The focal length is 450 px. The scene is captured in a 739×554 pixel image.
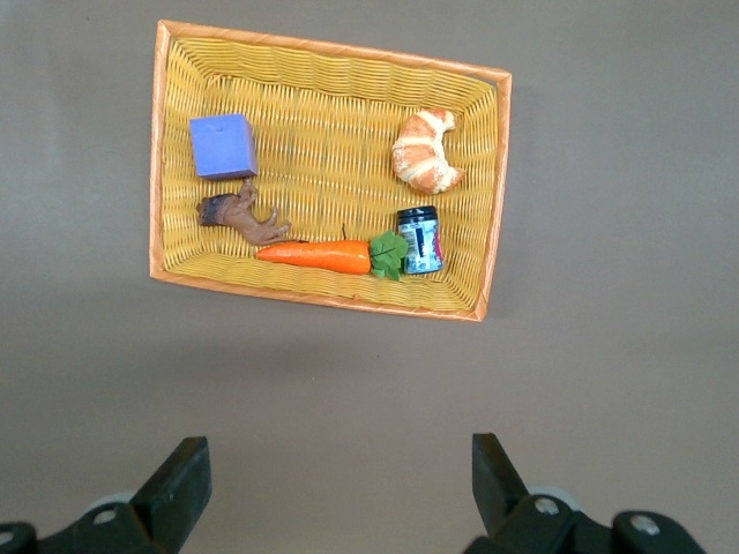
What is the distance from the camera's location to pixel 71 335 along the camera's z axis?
22.45 inches

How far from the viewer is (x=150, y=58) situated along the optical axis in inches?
21.45

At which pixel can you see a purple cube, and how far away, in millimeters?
[222, 146], 498 millimeters

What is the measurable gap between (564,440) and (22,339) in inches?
28.60

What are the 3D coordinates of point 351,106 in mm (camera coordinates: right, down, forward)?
(-26, -214, 554)

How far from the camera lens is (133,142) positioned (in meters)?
0.553

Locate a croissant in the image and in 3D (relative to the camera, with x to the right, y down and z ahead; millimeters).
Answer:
(426, 151), at (63, -148, 518)

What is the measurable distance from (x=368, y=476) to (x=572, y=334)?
332mm

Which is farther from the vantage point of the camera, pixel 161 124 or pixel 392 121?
pixel 392 121

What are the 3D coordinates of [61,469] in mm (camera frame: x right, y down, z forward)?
(-408, 250, 581)

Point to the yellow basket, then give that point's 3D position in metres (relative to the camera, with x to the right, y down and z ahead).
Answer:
(490,196), at (0.137, -0.096, 0.519)

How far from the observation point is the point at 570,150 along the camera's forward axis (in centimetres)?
56.9

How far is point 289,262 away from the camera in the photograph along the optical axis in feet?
1.823

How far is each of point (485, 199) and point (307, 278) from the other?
0.763 ft

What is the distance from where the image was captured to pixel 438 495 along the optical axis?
605mm

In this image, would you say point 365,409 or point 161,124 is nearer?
point 161,124

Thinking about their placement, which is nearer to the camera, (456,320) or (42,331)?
(456,320)

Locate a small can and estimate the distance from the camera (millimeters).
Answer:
(420, 239), 529 millimeters

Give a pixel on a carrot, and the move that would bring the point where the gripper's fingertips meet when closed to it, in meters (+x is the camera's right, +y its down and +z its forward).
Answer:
(328, 255), offset (-0.042, -0.088, 0.382)

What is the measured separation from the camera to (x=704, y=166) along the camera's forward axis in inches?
22.59

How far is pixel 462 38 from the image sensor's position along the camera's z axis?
0.552 m

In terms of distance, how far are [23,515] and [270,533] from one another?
0.322 m
